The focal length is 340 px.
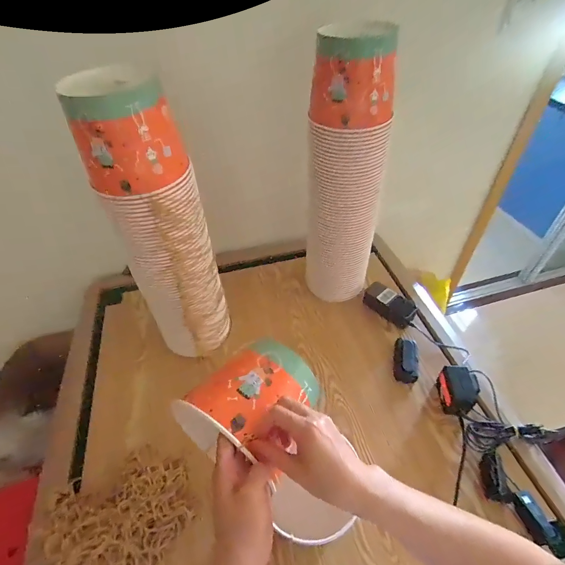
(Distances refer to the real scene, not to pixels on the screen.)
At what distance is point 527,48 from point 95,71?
120.9 centimetres

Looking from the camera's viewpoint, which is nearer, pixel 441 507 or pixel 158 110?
pixel 441 507

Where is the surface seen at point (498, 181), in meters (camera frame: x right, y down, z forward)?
(0.858, -0.400, 1.343)

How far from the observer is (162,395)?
30.14 inches

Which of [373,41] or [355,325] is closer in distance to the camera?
[373,41]

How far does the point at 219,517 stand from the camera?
30.8 cm

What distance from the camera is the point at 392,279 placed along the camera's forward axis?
3.243 ft

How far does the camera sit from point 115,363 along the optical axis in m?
0.801

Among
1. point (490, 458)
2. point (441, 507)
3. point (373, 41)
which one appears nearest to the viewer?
point (441, 507)

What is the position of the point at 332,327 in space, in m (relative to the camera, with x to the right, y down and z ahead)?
(0.129, 0.116, 0.874)

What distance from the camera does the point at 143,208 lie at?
0.514 meters

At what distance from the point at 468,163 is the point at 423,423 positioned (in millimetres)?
1142

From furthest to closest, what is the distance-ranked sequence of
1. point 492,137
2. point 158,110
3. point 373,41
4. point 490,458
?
point 492,137 > point 490,458 > point 373,41 > point 158,110

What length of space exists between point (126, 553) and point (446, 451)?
0.584 meters

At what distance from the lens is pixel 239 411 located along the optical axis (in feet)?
1.227

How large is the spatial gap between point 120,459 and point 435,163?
159.9 cm

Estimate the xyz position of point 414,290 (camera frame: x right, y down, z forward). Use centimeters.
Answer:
(37.1, 2.2, 95.3)

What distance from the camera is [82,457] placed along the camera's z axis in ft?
2.164

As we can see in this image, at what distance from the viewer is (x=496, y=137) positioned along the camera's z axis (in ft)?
4.053

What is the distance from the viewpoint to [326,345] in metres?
0.846

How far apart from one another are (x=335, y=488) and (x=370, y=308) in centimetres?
60.4

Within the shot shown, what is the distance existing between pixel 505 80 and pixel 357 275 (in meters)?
0.888

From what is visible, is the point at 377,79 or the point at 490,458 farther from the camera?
the point at 490,458
